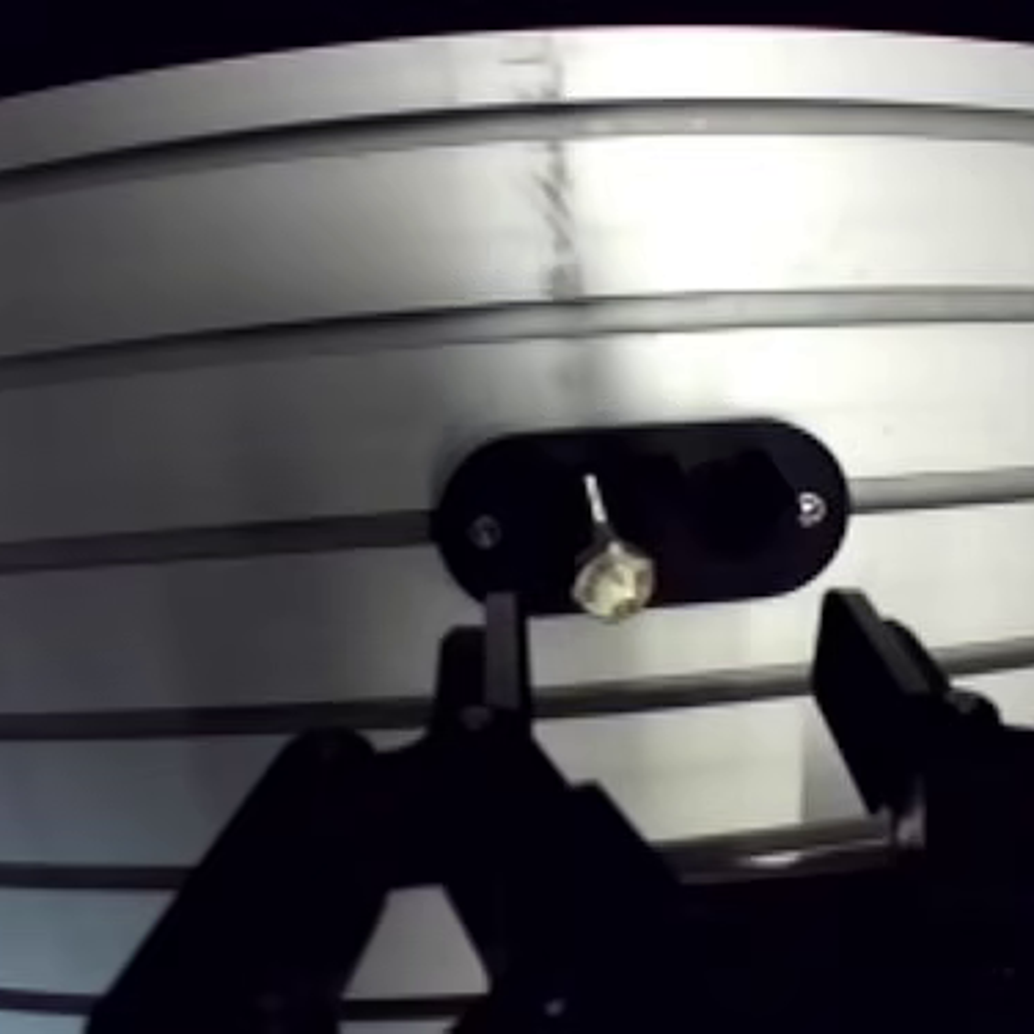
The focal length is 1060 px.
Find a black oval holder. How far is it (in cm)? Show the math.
Pixel: (708, 515)
Edges: (430, 532), (850, 504)
Size in the image = sqrt((850 - 430)^2 + (532 - 504)^2) = 421 px
Physical size: about 10.6 cm
Distance = focal length * physical size / size in the image = 1060 * 10.6 / 421 = 26.7 cm
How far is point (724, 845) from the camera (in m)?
0.288
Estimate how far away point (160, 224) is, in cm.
25.0
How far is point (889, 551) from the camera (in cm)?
27.1
